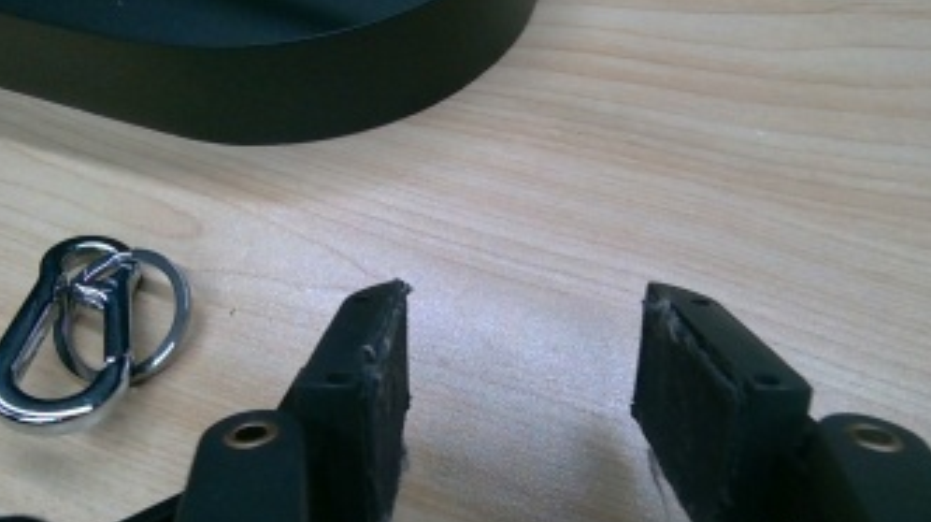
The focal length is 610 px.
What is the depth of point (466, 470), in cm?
11.5
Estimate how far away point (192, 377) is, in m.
0.125
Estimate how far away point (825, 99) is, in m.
0.162
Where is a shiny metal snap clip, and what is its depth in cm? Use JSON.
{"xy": [91, 268], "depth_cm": 13.0}
